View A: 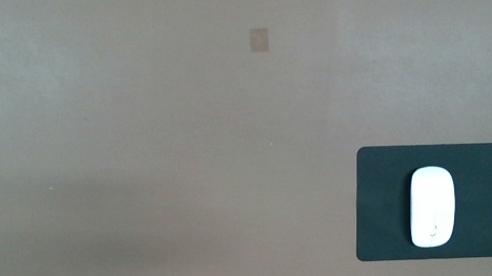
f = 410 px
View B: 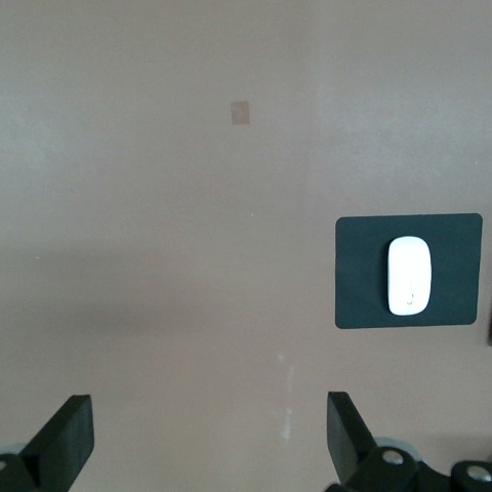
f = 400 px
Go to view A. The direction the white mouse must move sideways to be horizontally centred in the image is left.
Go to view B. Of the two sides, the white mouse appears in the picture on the right.
